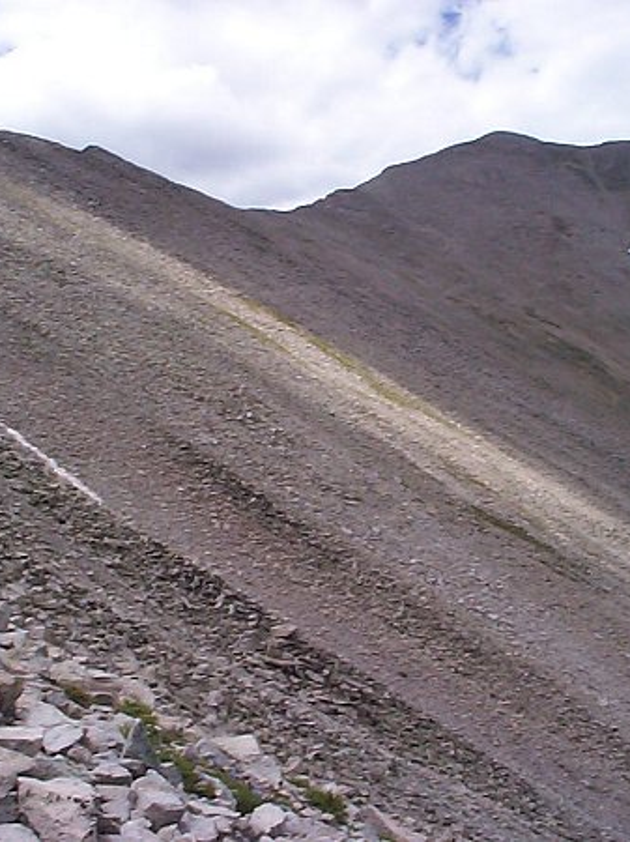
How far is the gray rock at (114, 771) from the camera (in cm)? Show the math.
Endpoints: (89, 773), (132, 774)
True size ≈ 35.8 cm
Apparent size = √((132 − 89)² + (774 − 773)²) = 43 px
Focal length ≈ 1000 px
Depth = focal length × true size / apparent size = 1000 × 35.8 / 43 = 832.6 cm
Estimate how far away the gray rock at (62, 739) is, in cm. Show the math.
Endpoints: (42, 744), (83, 731)
True size ≈ 37.6 cm
Apparent size = √((83 − 42)² + (744 − 731)²) = 43 px
Depth = focal length × true size / apparent size = 1000 × 37.6 / 43 = 874.4 cm
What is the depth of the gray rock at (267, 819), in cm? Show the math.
Endpoints: (246, 819), (287, 819)
True size ≈ 38.2 cm
Apparent size = 287 − 246 = 41 px
Depth = focal length × true size / apparent size = 1000 × 38.2 / 41 = 931.7 cm
